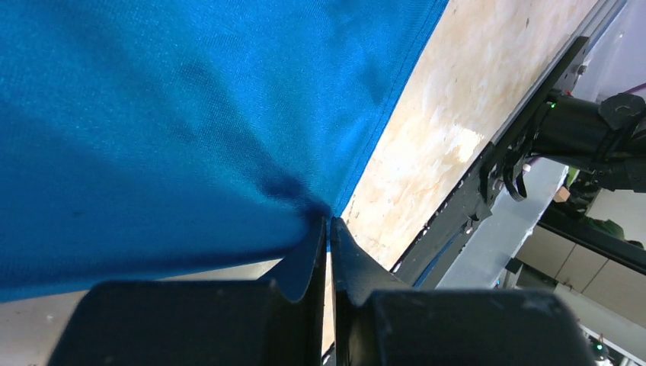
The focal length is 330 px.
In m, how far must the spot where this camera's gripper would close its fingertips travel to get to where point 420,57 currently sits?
0.09

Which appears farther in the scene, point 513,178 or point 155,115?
point 513,178

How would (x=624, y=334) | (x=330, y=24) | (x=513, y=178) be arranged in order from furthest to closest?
(x=624, y=334)
(x=513, y=178)
(x=330, y=24)

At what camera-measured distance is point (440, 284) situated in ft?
1.18

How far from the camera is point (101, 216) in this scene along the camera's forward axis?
86 millimetres

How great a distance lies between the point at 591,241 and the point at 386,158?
475.4cm

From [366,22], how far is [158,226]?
99mm

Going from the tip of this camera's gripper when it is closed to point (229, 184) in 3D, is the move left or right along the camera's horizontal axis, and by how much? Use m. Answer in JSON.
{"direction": "left", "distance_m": 0.033}

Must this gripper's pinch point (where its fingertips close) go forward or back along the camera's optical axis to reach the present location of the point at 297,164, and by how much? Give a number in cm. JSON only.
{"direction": "back", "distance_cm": 2.2}

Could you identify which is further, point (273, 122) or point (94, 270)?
point (273, 122)

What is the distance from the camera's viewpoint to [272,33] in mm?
97

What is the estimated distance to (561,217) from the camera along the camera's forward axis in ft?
13.30

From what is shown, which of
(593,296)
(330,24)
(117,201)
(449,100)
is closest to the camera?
(117,201)

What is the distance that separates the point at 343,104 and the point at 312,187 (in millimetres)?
37

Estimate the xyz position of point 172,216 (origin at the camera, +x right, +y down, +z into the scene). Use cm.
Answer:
(-4.8, 1.0, 10.0)

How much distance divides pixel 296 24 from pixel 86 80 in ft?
0.19

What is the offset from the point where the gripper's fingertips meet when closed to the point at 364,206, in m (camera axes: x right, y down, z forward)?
(0.020, -0.006, 0.033)

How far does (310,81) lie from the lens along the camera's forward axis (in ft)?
0.37

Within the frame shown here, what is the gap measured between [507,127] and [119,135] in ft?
1.04

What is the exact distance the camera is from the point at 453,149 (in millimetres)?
237

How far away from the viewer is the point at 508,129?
0.31 meters

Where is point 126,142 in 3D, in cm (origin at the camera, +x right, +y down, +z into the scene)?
(-5.1, -1.0, 8.2)

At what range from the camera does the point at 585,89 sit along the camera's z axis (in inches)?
18.80

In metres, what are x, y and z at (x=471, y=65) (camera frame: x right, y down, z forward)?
(0.087, -0.072, 0.199)

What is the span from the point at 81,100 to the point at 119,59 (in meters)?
0.01

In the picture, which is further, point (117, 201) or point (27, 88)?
point (117, 201)

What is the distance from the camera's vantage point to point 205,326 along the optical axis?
0.03 m
